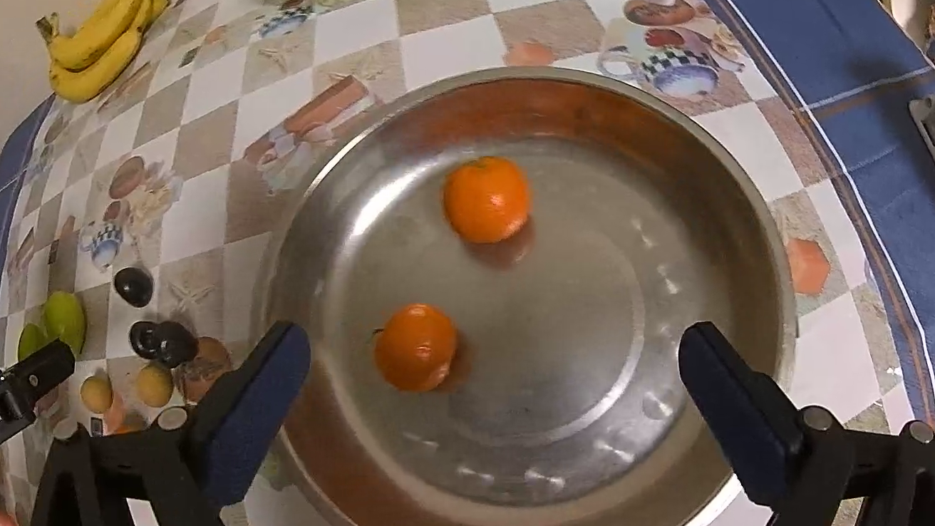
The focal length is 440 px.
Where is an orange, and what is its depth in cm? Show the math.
Location: (487, 190)
Edges: (443, 200), (529, 200)
Size in pixels = 529 - 443 = 86 px
Real size ≈ 3.7 cm
Depth = focal length * real size / size in pixels = 440 * 3.7 / 86 = 18.9 cm
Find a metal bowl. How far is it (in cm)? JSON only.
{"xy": [562, 460], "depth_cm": 16.1}
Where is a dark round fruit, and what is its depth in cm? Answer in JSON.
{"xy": [135, 284], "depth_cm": 21.2}
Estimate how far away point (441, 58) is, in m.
0.271
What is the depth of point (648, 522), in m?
0.125
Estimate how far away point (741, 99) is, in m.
0.226
